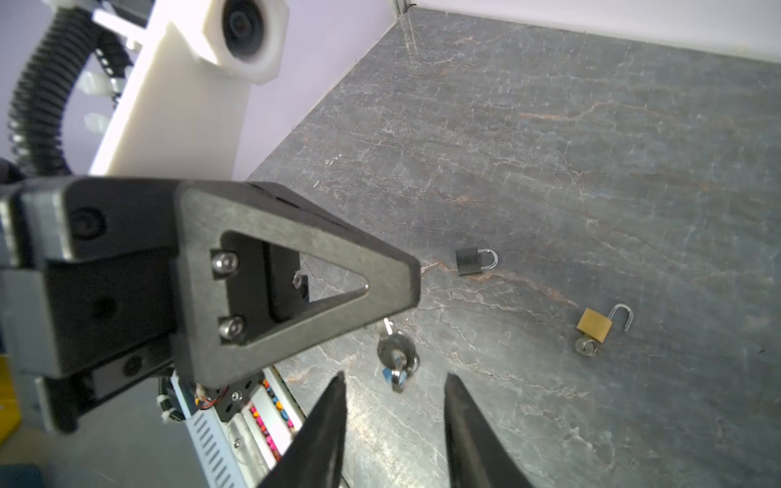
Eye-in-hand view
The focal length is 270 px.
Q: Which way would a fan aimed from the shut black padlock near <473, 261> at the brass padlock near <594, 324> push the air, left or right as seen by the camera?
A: right
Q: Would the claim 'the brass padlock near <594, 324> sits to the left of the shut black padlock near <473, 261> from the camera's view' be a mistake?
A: yes
